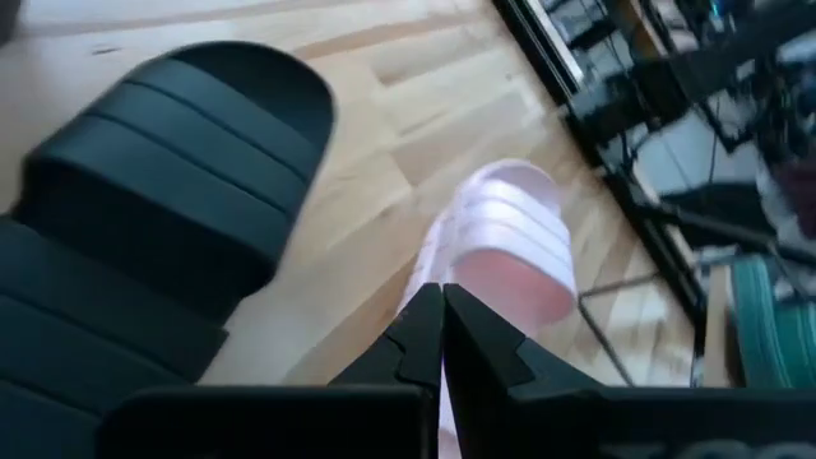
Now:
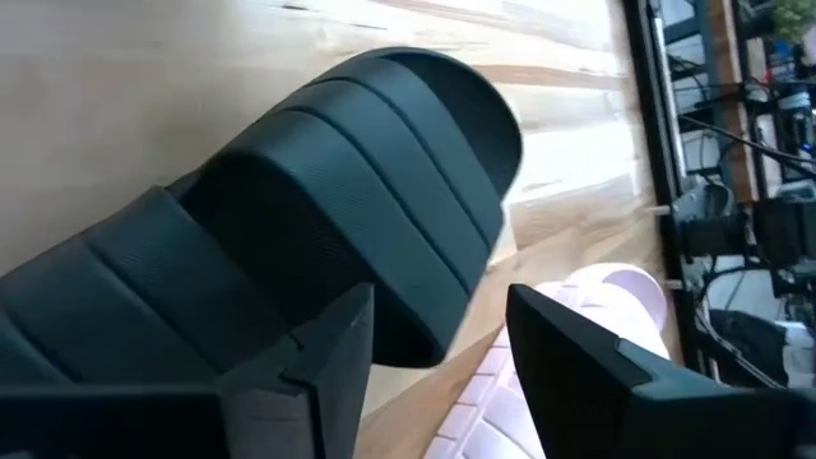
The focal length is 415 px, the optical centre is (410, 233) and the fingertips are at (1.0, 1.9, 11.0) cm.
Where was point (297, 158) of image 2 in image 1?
[87, 151]
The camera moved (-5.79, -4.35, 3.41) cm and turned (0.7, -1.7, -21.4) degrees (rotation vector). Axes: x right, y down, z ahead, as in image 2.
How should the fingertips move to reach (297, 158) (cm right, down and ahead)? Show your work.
Match in image 1: (87, 151)
Lens distortion: small
Corrected for the turn = (87, 151) rotated by (-0.7, 1.7, 21.4) degrees = (157, 51)
Shift in x = 157 - 297 = -140 px
Pixels from centre = 157 - 410 = -253 px
Depth = (focal length * move right - pixels from centre * move ahead) / shift = (415 * (-5.79) - (-253) * 3.41) / (-140) = (-2402.85 - (-862.73)) / (-140) = -1540.12 / (-140) = 11.0 cm
Right of the camera = (x - centre x) * depth / focal length = (297 - 410) * 11.0 / 415 = -3.0 cm
Down from the camera = (y - centre y) * depth / focal length = (158 - 233) * 11.0 / 415 = -2.0 cm
Offset = (right, down, depth) - fingertips = (-3.0, -2.0, 11.0) - (1.0, 1.9, 11.0) = (-4.0, -3.9, 0.0) cm
Would closing now pinch that exact spot? no
